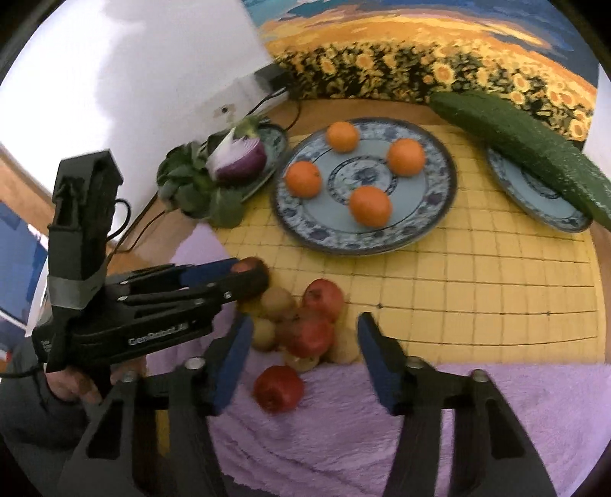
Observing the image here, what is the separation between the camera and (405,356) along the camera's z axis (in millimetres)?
77

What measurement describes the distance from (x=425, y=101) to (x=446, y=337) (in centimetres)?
30.1

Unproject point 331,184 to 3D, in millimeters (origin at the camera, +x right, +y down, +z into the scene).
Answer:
(25, -71, 223)

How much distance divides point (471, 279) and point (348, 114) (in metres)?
0.276

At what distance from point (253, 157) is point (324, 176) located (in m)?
0.077

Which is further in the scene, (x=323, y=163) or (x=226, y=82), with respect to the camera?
(x=226, y=82)

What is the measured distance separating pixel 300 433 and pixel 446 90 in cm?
39.0

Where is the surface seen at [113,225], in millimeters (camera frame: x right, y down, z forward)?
(-420, -66, 380)

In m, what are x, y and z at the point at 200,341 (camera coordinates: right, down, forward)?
(-0.095, 0.078, 0.186)

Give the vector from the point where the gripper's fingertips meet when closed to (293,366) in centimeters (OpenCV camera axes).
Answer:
(-0.9, 3.6, 1.3)

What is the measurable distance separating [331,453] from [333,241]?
15.5 centimetres

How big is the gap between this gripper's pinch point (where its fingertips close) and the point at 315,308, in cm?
1.9

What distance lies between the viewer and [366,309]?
0.162 metres

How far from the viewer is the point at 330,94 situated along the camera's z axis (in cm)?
32.5

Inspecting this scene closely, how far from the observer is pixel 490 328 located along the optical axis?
0.391ft

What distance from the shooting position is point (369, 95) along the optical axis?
28.8 cm

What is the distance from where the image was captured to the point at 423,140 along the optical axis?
19.6 centimetres

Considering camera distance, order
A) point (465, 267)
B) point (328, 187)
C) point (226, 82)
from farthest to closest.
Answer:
point (226, 82) → point (328, 187) → point (465, 267)

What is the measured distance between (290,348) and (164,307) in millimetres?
76

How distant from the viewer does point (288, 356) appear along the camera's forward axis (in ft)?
0.472

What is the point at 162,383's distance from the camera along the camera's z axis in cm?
6.4

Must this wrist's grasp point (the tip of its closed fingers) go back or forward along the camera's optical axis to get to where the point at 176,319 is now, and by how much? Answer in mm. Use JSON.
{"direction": "back", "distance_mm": 26}

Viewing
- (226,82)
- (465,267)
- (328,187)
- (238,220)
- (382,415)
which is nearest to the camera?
(382,415)

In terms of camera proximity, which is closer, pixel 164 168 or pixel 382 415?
pixel 382 415

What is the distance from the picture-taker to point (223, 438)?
0.131 m

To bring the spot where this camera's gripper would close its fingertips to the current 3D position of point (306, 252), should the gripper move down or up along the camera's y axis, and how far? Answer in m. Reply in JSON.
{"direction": "up", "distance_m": 0.039}

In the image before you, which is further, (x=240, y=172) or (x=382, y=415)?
(x=240, y=172)
